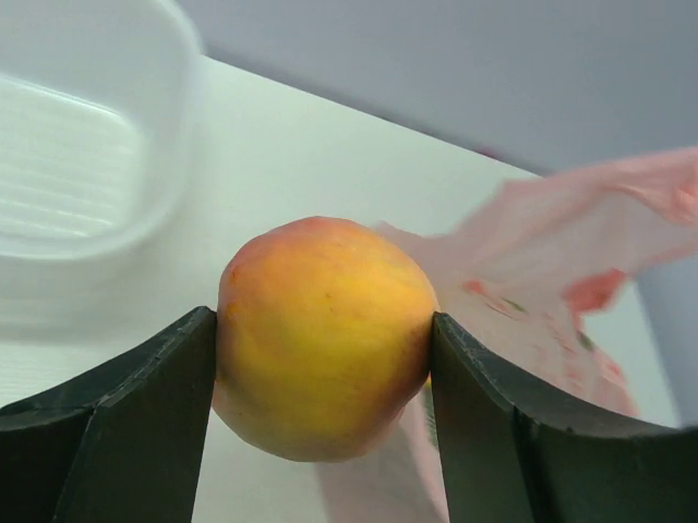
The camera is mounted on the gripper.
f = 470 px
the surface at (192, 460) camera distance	5 inches
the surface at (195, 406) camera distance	5 inches
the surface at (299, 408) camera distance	5 inches
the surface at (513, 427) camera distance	3 inches
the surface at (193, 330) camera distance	5 inches
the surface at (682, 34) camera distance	24 inches
